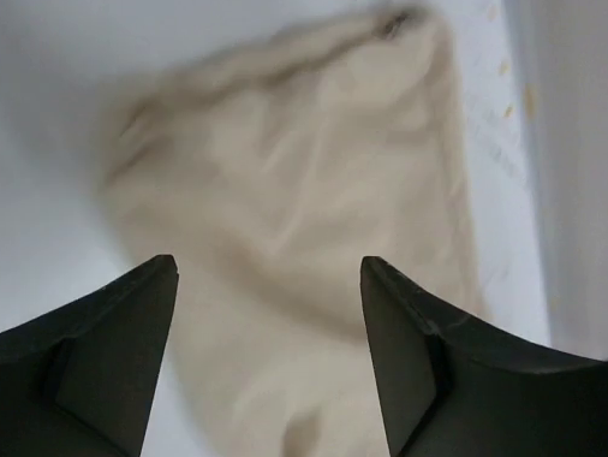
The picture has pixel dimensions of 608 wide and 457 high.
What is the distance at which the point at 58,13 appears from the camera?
0.170 m

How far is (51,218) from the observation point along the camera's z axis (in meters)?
0.186

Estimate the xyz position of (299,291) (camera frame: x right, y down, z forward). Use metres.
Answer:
(-0.003, 0.036, 0.271)

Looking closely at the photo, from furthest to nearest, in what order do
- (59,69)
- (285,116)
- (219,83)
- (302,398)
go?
(302,398) → (285,116) → (219,83) → (59,69)

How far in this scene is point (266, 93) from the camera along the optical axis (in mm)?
229

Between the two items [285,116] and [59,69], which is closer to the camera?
[59,69]

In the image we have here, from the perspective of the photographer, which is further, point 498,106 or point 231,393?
point 498,106

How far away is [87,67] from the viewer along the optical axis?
181 mm

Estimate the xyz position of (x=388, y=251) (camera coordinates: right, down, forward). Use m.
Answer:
(0.055, 0.015, 0.308)

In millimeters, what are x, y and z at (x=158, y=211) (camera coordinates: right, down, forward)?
(-66, -8, 211)

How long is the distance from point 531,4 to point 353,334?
263 millimetres

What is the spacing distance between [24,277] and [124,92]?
0.279 feet

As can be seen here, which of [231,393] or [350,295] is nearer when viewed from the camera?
[231,393]

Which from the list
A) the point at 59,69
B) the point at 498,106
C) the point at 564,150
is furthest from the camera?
the point at 564,150

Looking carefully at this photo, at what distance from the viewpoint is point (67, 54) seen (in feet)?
0.575

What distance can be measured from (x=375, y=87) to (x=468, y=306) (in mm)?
199

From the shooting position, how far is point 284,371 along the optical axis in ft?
0.910

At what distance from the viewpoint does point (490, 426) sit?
61mm

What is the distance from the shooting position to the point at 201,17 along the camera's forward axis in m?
0.202

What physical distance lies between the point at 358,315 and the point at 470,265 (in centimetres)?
11.7

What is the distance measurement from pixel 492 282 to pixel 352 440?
0.562 ft

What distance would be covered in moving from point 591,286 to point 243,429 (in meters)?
0.343

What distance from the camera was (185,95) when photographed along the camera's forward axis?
0.206 metres
